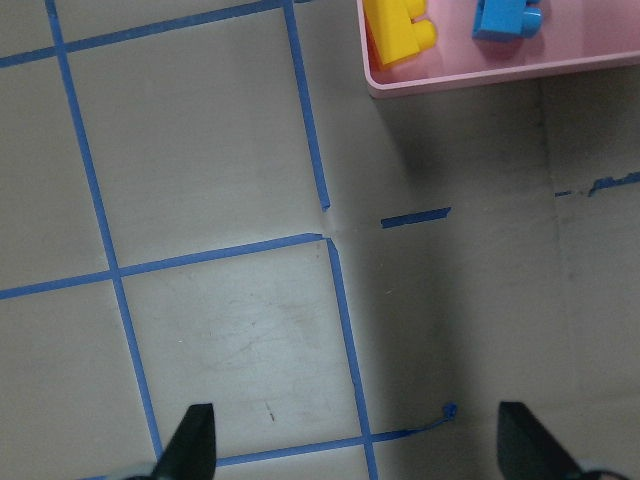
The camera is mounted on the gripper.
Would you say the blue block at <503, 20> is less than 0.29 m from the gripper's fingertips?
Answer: no
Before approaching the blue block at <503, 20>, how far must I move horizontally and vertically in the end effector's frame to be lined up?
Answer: right 0.151 m and up 0.229 m
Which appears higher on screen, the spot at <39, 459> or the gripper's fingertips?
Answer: the gripper's fingertips
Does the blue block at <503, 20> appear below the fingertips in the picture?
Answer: no
